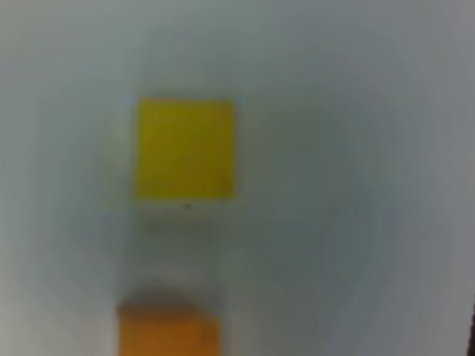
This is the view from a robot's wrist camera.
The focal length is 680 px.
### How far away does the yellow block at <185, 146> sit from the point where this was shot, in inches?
10.7 in

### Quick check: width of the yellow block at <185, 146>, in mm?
39 mm

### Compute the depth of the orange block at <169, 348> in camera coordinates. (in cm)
26.5 cm

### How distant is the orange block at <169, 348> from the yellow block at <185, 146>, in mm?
79 mm

